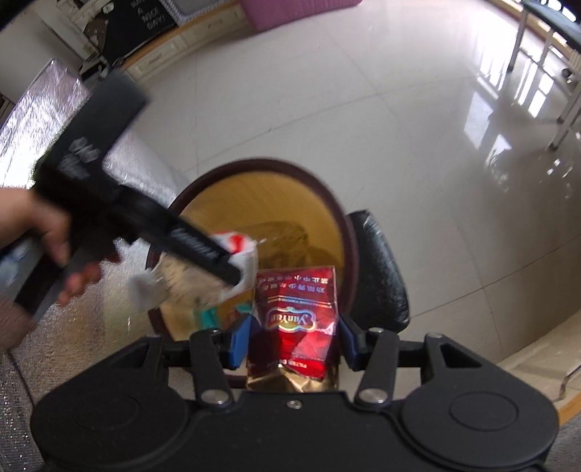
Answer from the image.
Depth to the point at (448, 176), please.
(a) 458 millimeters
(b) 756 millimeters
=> (b) 756 millimeters
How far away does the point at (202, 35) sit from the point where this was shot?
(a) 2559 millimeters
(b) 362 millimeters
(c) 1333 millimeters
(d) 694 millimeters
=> (c) 1333 millimeters
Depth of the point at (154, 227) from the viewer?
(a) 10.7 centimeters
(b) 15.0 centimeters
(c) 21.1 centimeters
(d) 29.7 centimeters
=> (b) 15.0 centimeters
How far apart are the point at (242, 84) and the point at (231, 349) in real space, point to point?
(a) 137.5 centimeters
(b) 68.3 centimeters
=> (a) 137.5 centimeters
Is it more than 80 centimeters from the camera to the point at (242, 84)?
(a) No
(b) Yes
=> (b) Yes
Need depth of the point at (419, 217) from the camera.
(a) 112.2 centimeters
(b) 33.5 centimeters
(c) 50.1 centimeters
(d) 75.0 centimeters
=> (d) 75.0 centimeters
